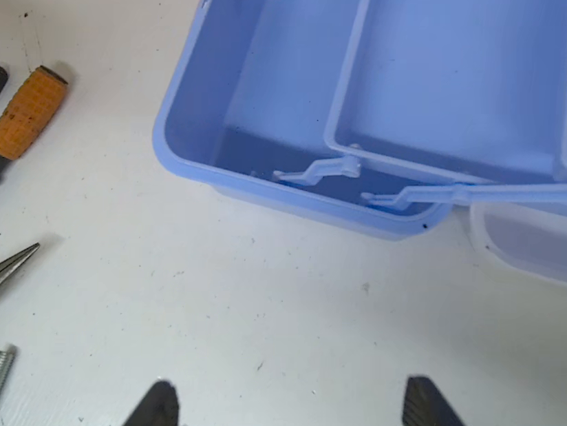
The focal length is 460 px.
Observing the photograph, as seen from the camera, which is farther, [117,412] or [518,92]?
[117,412]

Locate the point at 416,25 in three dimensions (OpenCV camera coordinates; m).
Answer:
(0.068, -0.090, 0.224)

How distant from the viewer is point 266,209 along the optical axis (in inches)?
11.62

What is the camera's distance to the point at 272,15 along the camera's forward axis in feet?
1.065

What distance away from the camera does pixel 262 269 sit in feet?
0.942

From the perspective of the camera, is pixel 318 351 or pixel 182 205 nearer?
pixel 318 351

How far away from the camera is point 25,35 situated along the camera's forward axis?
0.361 metres

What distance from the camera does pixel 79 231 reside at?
0.313 meters

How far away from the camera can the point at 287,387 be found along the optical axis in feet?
0.889

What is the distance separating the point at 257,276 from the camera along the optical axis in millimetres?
287

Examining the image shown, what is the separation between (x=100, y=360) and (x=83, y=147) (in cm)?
13.4

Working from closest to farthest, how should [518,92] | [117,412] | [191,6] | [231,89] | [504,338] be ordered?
[518,92]
[504,338]
[117,412]
[231,89]
[191,6]

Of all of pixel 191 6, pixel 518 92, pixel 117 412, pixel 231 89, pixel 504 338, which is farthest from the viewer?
pixel 191 6

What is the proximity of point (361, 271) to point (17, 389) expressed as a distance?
21.7 cm

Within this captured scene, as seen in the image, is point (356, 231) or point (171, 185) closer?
point (356, 231)

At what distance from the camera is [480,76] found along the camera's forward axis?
21.3cm

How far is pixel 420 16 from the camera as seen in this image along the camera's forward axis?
225 mm

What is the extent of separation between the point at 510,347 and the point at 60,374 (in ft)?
0.849

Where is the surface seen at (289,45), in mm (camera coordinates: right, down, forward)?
(5, -113, 317)

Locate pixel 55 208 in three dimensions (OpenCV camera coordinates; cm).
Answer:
(-15.6, -0.5, 32.1)

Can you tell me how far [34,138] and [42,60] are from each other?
0.220 feet

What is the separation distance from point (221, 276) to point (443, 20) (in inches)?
7.33

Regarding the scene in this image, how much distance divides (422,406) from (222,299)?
0.214 m
